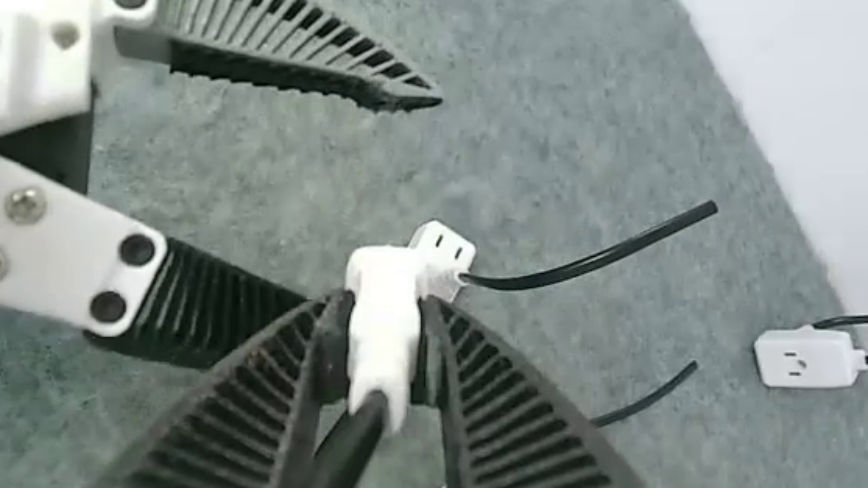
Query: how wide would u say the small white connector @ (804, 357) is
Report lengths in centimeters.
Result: About 3.6 cm.
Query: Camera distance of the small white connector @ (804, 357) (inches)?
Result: About 16.5 in.
